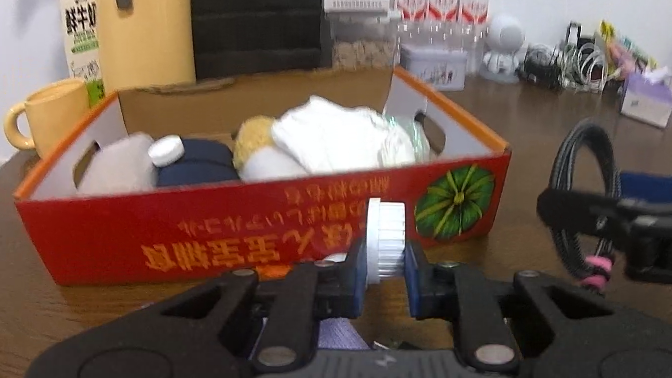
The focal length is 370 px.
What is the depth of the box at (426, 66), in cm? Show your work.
True span ~ 11.2 cm
Opposite edges: (400, 64), (465, 71)
Span in pixels = sqrt((465 - 400)**2 + (71 - 64)**2) = 65 px
Depth = focal length * true span / span in pixels = 370 * 11.2 / 65 = 63.8 cm
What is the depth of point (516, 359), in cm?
5.7
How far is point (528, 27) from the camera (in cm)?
74.6
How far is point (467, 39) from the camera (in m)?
0.674
